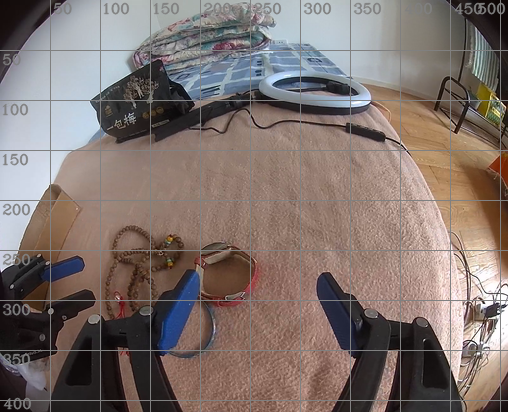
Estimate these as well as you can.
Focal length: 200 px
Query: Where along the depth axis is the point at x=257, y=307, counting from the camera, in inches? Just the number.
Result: 6.4
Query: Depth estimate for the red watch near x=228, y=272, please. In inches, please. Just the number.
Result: 7.1
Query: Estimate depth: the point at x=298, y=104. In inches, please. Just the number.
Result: 11.9
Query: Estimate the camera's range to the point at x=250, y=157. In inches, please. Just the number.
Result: 10.4
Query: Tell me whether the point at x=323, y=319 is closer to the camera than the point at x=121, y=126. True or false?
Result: True
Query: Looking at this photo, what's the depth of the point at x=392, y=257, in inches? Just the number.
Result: 6.3
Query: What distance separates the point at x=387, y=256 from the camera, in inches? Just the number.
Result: 6.4
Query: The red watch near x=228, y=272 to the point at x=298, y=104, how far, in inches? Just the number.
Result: 11.9
